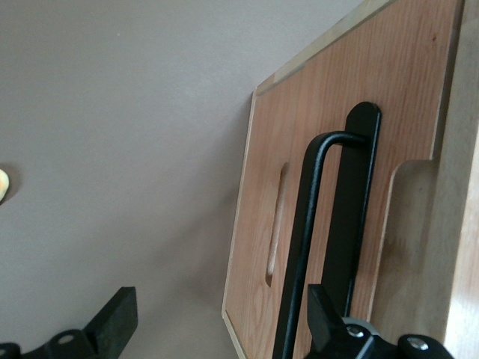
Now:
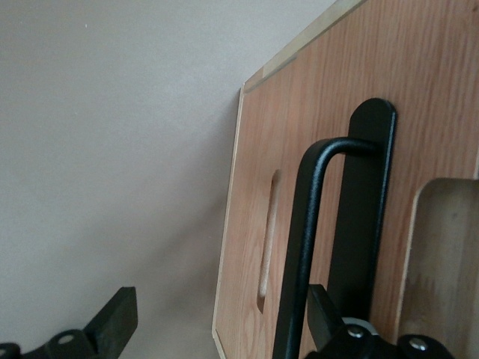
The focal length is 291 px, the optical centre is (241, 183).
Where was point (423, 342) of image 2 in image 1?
on the gripper
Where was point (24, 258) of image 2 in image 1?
[58, 238]
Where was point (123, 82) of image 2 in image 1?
[148, 84]
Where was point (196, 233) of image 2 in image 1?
[210, 222]
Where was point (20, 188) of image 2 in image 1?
[57, 176]
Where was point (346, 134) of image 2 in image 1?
[343, 129]
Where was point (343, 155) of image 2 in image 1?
[340, 147]
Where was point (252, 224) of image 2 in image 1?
[262, 211]
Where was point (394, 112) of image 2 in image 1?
[379, 112]
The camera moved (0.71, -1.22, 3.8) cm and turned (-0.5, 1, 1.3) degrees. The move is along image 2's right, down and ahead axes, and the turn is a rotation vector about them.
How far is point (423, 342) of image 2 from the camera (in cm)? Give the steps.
In image 1: it moves with the camera, so can't triangulate
Depth by eye ≈ 9.3 cm
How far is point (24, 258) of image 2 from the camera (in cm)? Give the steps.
In image 1: (58, 238)
Lens distortion: small
With the camera's turn undone = (58, 238) rotated by (0.5, -1, -1.3) degrees = (52, 240)
Disparity in x = 52 − 24 = 28 px
Pixels from centre = 52 − 241 = -189 px
Depth = (focal length × move right − pixels from centre × move ahead) / disparity = (291 × 0.71 − (-189) × 3.8) / 28 = (206.61 − (-718.2)) / 28 = 924.81 / 28 = 33.0 cm
